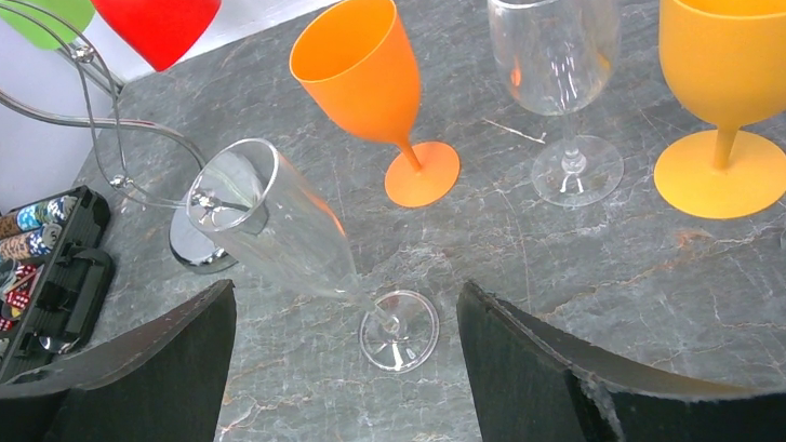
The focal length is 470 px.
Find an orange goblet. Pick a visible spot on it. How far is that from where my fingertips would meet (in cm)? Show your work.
Where the fingertips would meet: at (346, 288), depth ≈ 15.0 cm
Orange goblet: at (351, 71), depth ≈ 29.8 cm
Forward = object depth - fingertip depth = 29.8 - 15.0 = 14.8 cm
Right of the fingertips ≈ 0.2 cm
Down from the fingertips ≈ -12.2 cm
Straight-line distance = √(forward² + right² + down²) = √(14.8² + 0.2² + (-12.2)²) = 19.2 cm
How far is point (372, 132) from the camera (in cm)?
35.5
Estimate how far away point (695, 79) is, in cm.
22.9
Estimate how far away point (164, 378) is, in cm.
9.2
